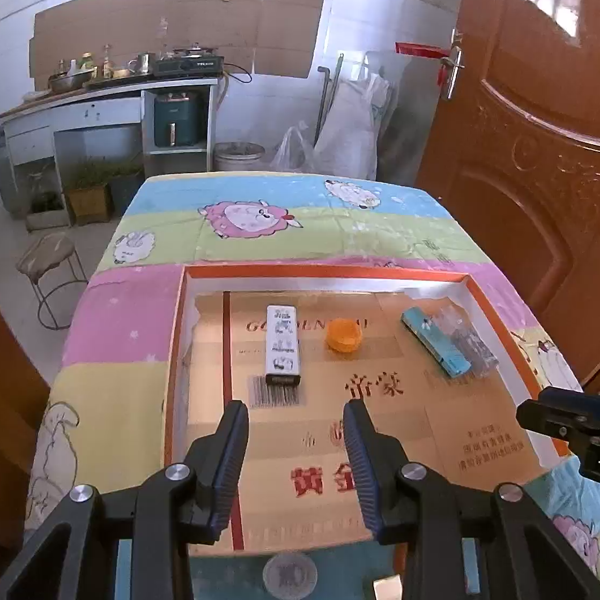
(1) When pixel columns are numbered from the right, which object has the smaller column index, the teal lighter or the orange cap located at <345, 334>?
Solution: The teal lighter.
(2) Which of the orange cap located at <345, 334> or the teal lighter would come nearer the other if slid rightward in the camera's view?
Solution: The orange cap.
